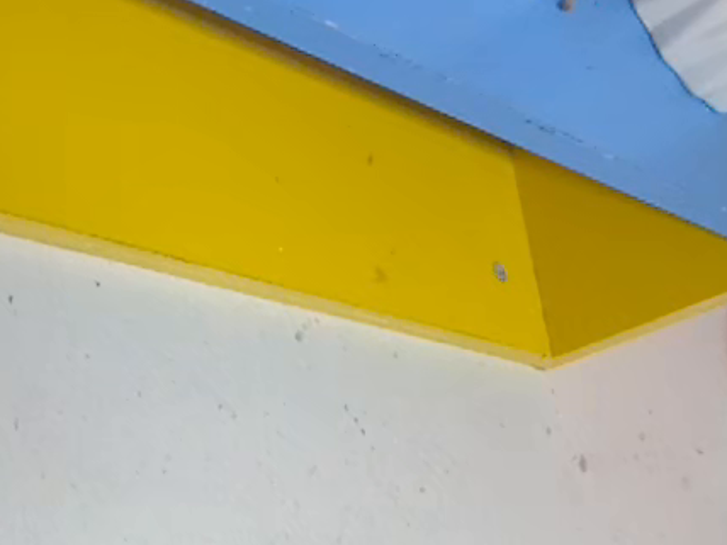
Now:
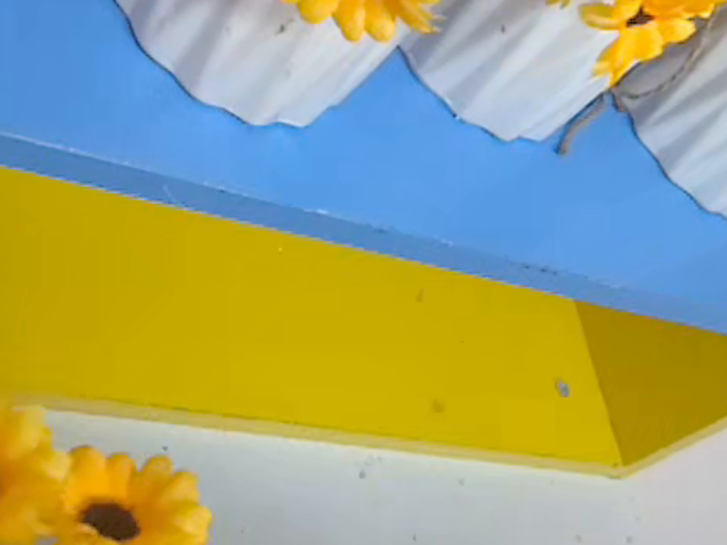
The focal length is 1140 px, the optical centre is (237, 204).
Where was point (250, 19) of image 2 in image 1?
out of view
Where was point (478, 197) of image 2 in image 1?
[480, 41]
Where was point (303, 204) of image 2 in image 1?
[308, 12]
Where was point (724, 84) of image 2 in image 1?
out of view
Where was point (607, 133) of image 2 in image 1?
out of view
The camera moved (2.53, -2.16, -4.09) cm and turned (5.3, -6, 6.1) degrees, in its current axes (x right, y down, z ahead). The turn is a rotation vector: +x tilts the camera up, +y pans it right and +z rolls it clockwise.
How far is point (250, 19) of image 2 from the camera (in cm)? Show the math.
In image 1: out of view, so can't triangulate
Depth ≈ 29.5 cm
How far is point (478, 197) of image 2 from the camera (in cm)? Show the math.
In image 1: (480, 41)
Lens distortion: small, but non-square pixels can throw off triangulation
Depth ≈ 37.1 cm
